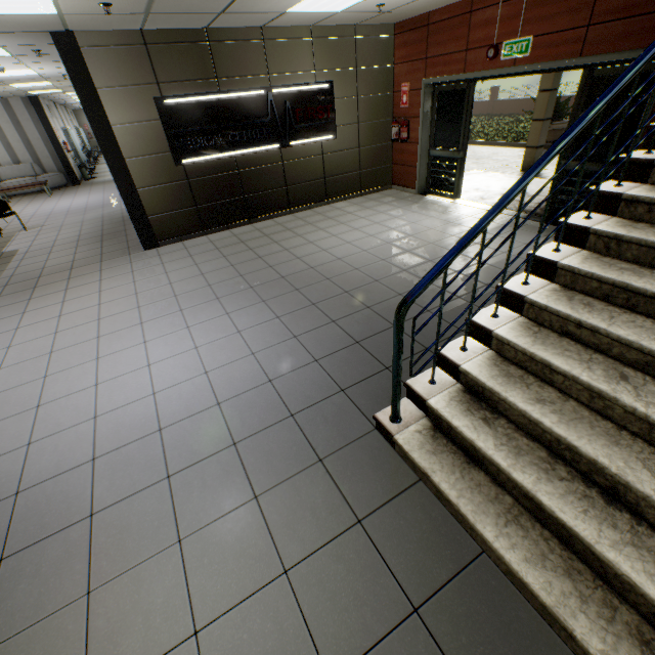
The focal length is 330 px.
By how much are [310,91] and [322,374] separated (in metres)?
6.33

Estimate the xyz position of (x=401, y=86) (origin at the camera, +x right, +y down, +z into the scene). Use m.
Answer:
(1.66, -5.40, 7.33)

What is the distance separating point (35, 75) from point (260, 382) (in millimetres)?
10709

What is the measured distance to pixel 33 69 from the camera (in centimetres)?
730

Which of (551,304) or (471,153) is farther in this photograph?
(471,153)

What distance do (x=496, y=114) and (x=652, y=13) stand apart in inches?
1236

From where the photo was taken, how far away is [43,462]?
2607 mm

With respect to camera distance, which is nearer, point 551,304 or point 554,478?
point 554,478

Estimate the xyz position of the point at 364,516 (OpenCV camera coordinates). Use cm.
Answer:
(23, 118, 204)

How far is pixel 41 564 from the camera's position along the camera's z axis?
1993 millimetres

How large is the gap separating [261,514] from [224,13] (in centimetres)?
647

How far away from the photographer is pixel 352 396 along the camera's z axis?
9.40 feet

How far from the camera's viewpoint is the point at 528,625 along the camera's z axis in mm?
1568

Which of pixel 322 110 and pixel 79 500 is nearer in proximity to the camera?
pixel 79 500

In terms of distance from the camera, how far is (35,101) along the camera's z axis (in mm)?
12922

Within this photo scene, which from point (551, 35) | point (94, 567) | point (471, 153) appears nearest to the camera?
point (94, 567)

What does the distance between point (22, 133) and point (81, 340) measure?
15.2 m

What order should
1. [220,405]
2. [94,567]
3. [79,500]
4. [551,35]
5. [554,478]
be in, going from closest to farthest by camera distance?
[554,478] < [94,567] < [79,500] < [220,405] < [551,35]

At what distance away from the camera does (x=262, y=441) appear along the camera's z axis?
2.57 meters

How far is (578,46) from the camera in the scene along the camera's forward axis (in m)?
4.52

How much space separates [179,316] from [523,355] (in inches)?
153

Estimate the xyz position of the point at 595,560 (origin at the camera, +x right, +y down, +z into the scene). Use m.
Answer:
(1.27, 1.11, 1.56)

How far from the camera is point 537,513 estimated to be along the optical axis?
177 centimetres
